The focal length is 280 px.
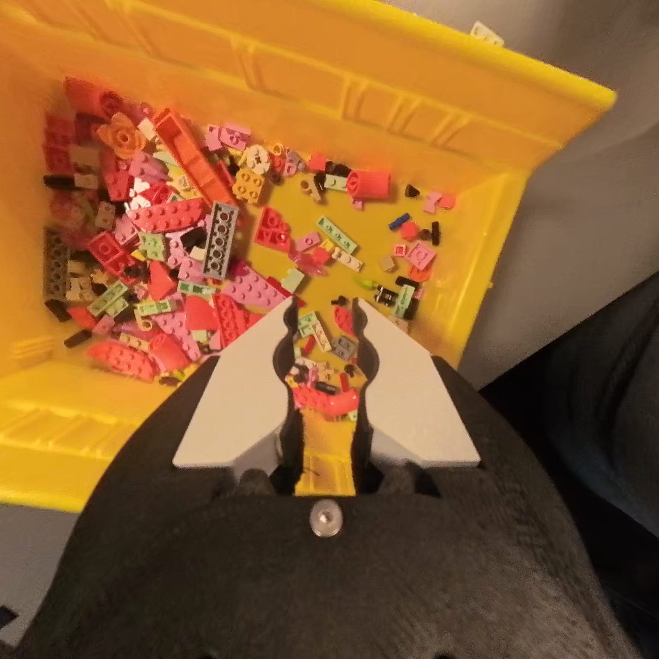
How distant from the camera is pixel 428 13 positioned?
0.171 metres

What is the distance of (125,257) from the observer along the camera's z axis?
18.7 cm

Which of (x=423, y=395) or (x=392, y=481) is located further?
(x=423, y=395)

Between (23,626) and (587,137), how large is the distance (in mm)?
649

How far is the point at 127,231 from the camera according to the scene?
0.181 meters

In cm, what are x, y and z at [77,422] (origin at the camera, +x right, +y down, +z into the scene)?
(-14.7, 5.5, 16.2)

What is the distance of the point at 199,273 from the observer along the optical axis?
0.630ft

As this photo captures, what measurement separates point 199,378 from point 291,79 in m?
0.132

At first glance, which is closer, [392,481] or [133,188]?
[392,481]

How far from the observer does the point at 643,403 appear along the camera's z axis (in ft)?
0.705

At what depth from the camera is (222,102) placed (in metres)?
0.150

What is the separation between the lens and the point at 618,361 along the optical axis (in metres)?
0.241

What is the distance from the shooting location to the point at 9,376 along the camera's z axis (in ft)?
0.595

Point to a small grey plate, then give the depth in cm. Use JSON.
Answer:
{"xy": [344, 347], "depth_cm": 21.4}

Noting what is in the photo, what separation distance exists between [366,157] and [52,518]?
0.390 meters

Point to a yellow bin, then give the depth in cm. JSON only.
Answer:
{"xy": [392, 89], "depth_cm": 11.3}

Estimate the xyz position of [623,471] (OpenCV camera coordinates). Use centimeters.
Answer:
(25.3, 12.2, 23.8)

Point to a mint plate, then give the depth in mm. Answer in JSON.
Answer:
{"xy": [307, 321], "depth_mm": 207}

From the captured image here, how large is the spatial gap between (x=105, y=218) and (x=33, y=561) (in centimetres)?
32.2

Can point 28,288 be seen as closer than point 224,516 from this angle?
No
